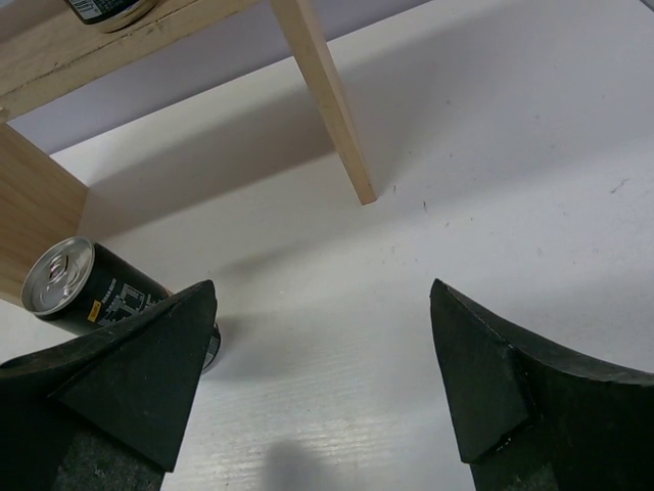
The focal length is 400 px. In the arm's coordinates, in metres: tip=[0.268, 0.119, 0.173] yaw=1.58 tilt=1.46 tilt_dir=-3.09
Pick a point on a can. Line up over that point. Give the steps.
Can: at (80, 288)
Where the gripper would land: (414, 393)
Gap right in the picture ~ -0.163 m
Gap up in the picture ~ 0.039 m
Picture right, in the arm's axes = (cos(yaw), sin(yaw)) = (cos(1.58), sin(1.58)) = (-0.009, 1.000)
Picture up, in the arm's axes = (-sin(yaw), cos(yaw)) = (-1.000, -0.009)
Move = gap right * picture right + gap up * picture up = -0.163 * (-0.009, 1.000) + 0.039 * (-1.000, -0.009) = (-0.038, -0.163) m
Goal = tip + move = (0.268, 0.119) + (-0.038, -0.163) = (0.230, -0.044) m
Distance to move = sqrt((-0.038)**2 + (-0.163)**2) = 0.167 m
Already lined up (within 0.02 m)? 0.167 >= 0.02, so no
